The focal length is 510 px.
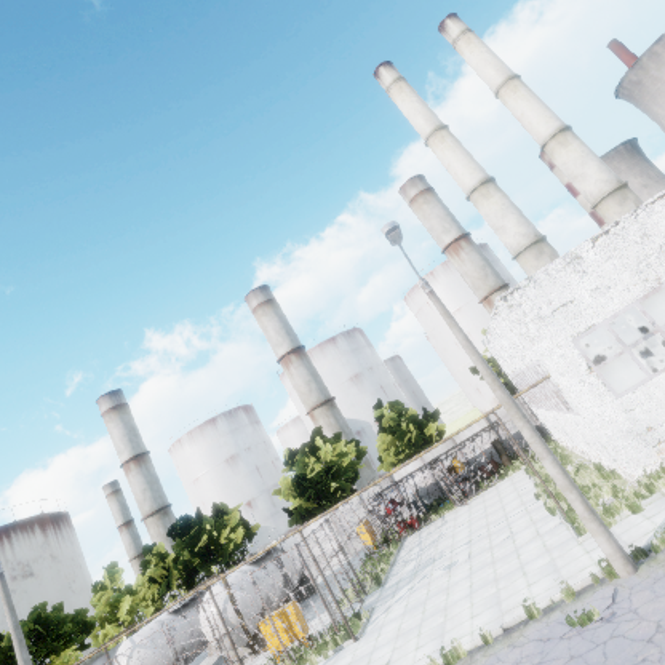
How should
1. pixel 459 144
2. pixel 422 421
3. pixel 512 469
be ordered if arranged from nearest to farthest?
1. pixel 512 469
2. pixel 459 144
3. pixel 422 421

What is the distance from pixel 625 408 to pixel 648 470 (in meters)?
2.10

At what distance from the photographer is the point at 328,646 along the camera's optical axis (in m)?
22.3

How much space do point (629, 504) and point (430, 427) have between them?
25322 mm

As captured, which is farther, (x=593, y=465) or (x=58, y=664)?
(x=58, y=664)

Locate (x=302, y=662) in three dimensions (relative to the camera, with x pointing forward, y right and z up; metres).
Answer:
(22.27, -1.25, -12.93)

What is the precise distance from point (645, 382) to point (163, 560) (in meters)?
43.6

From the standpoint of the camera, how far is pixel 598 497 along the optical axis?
20.4 meters

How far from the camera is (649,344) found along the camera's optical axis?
2543cm

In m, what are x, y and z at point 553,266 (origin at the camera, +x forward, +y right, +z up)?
(20.08, 8.57, 2.74)

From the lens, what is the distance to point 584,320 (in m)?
19.6

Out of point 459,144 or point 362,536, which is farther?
point 459,144

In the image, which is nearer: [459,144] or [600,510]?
[600,510]

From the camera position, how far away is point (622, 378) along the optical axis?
31925 millimetres

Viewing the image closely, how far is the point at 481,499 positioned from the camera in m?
33.2

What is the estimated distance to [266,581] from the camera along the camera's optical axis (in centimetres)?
3126

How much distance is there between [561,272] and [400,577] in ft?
55.0

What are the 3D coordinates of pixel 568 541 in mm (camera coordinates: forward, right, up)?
(18260, 7737, -6681)

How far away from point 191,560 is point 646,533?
129 feet

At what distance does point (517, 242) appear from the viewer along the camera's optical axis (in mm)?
38962

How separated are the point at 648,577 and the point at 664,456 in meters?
7.01

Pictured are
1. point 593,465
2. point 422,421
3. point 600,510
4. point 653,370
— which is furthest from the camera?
point 422,421

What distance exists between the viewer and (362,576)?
31406 millimetres
